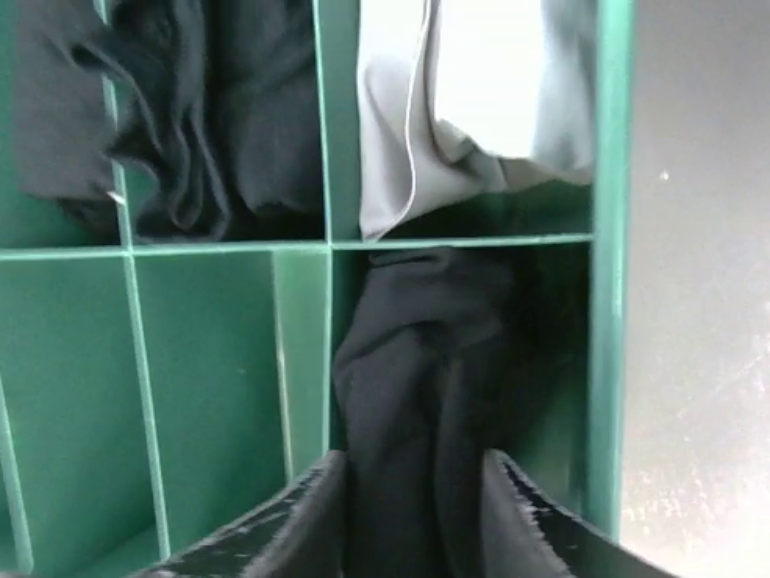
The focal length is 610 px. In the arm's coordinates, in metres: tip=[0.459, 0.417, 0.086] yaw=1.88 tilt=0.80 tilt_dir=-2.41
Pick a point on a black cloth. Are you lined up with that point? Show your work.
Black cloth: pixel (433, 342)
Going straight down, the gripper lands at: (412, 463)
Offset right in the picture ≈ 0.010 m
Offset up in the picture ≈ 0.030 m
Picture right, in the arm's axes = (cos(yaw), sin(yaw)) = (cos(1.88), sin(1.88)) = (-0.304, 0.953)
Picture up, in the arm's axes = (-sin(yaw), cos(yaw)) = (-0.953, -0.304)
Move = offset right × picture right + offset up × picture up = 0.010 × (-0.304, 0.953) + 0.030 × (-0.953, -0.304) = (-0.032, 0.000) m
New position = tip + move = (0.459, 0.417) + (-0.032, 0.000) = (0.427, 0.417) m
Length of the move = √((-0.032)² + 0.000²) = 0.032 m
Lined up (within 0.02 m)? 0.032 ≥ 0.02, so no
